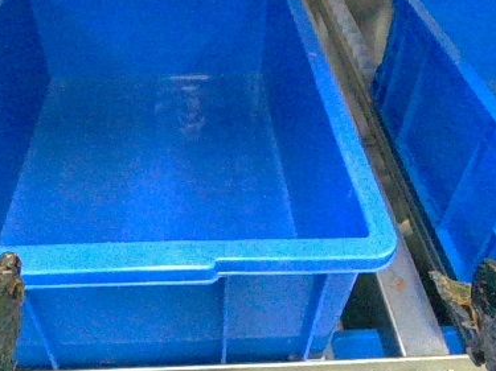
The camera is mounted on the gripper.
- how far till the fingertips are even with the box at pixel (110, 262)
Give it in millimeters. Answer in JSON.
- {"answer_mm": 162}
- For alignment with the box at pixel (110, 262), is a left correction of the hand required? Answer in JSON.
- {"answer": true}
